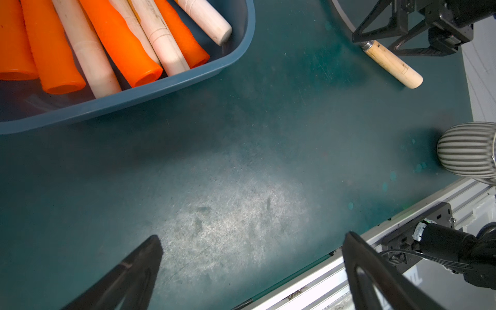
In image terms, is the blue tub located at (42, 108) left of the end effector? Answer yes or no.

yes

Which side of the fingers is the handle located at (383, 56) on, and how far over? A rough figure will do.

right 23 centimeters

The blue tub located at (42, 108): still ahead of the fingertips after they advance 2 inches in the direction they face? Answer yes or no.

yes

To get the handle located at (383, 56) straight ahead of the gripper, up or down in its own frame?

up

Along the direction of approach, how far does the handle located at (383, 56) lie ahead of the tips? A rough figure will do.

27 centimeters

